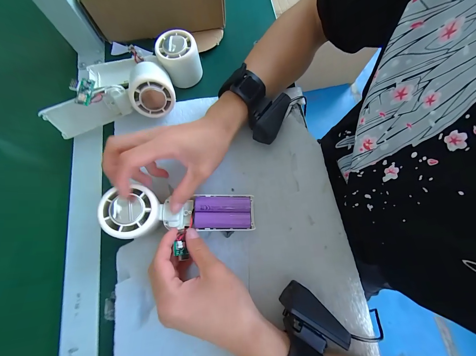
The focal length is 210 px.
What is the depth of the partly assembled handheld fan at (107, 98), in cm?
28.0
